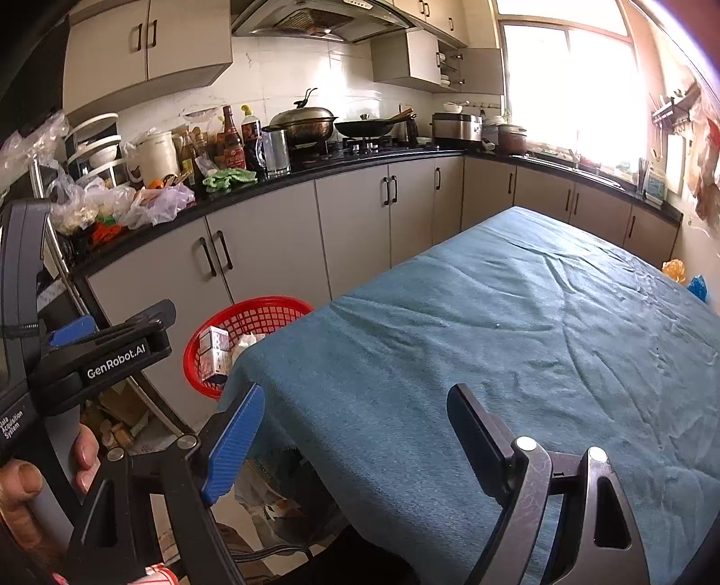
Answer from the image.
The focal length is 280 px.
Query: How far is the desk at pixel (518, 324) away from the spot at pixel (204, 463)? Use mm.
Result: Approximately 284 mm.
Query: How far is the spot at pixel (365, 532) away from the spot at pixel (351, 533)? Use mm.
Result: Approximately 274 mm.
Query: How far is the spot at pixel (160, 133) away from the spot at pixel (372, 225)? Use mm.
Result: Approximately 929 mm.
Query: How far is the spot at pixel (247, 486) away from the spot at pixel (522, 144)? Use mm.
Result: Approximately 2174 mm.
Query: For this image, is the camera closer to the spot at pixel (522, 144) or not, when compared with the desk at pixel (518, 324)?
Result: no
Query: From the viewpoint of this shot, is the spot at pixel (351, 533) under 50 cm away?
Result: yes
